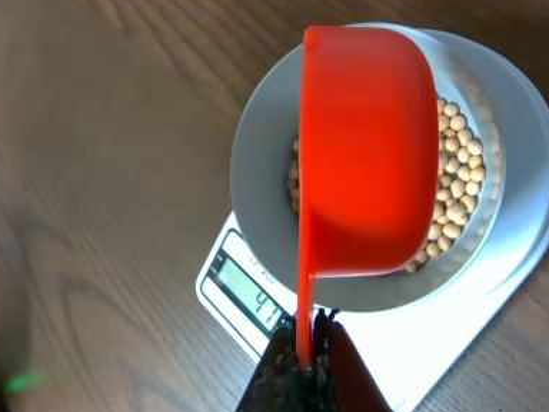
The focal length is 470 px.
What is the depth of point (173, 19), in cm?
35.6
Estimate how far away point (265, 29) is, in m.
0.315
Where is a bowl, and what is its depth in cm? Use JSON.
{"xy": [266, 130], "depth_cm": 22.6}
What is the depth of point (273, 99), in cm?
21.9
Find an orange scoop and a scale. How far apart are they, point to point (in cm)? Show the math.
Orange scoop: at (368, 96), depth ≈ 9.5 cm
Scale: at (412, 338), depth ≈ 23.5 cm
Difference in the image plane ≈ 10.3 cm
Depth difference = 23.5 - 9.5 = 14.0 cm
Distance = √(difference in the image plane² + depth difference²) = √(10.3² + 14.0²) = 17.4 cm
